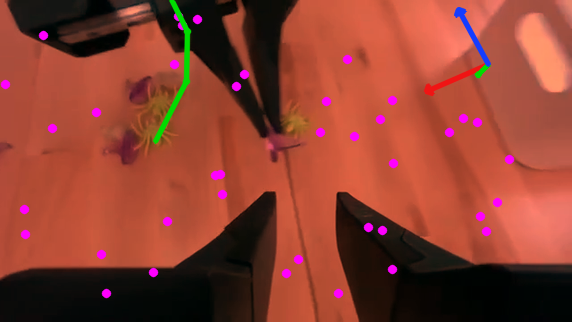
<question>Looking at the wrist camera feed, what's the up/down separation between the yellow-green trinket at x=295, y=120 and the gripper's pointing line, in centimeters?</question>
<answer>up 0.6</answer>
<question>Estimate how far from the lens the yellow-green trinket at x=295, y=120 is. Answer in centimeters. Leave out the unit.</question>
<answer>21.8</answer>
